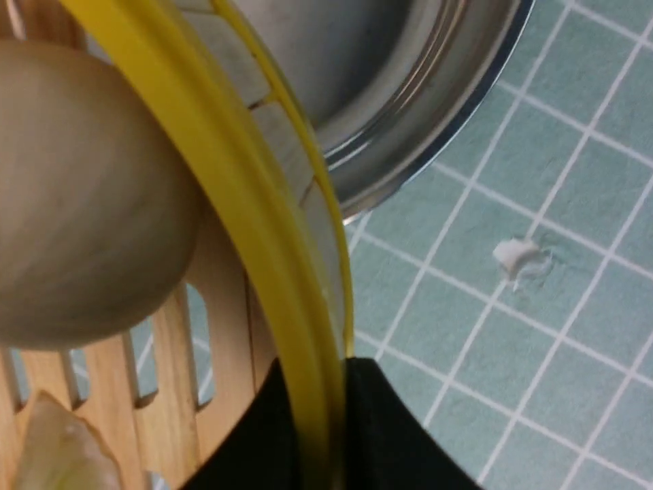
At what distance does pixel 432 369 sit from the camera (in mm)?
331

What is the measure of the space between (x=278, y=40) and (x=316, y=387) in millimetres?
243

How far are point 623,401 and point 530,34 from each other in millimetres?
192

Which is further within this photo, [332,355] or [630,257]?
[630,257]

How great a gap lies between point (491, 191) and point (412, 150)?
54mm

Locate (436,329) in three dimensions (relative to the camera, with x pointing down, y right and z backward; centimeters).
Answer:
(4.5, 5.8, -32.8)

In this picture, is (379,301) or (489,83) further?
(379,301)

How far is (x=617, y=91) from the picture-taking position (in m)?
0.307

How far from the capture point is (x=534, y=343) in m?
0.323

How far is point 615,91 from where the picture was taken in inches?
12.09

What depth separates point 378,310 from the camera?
332 mm

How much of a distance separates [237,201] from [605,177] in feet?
0.920

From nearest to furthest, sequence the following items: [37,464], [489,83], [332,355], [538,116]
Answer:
[332,355] → [37,464] → [489,83] → [538,116]

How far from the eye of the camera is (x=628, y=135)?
308 mm

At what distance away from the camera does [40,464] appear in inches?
5.47

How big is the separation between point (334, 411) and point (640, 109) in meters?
0.279

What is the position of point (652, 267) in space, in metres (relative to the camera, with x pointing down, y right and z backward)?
(0.011, 0.163, -0.313)

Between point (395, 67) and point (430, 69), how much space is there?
0.057ft

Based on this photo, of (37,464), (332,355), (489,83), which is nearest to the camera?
(332,355)

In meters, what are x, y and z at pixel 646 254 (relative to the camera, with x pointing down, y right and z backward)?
(0.005, 0.159, -0.313)

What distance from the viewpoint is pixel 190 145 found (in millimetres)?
74

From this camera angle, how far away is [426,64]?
290 mm
